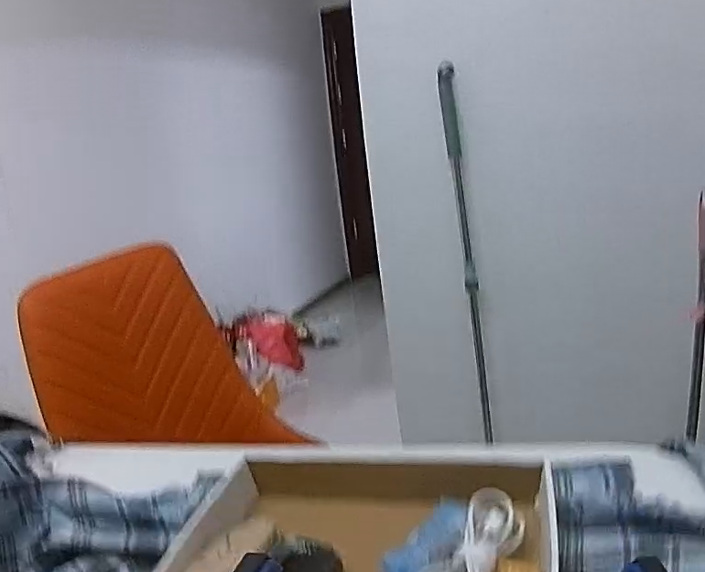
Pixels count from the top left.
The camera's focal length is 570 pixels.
which is nearer, pixel (409, 321) or the orange chair near (137, 353)
Answer: The orange chair near (137, 353)
How much greater is the camera distance to pixel (157, 303) than to the blue pack near (426, 550)? Roughly is fine.
Answer: 718 millimetres
How much more remote from the camera is pixel (385, 266) than pixel (36, 548)? Roughly is fine.
Answer: 1135 millimetres
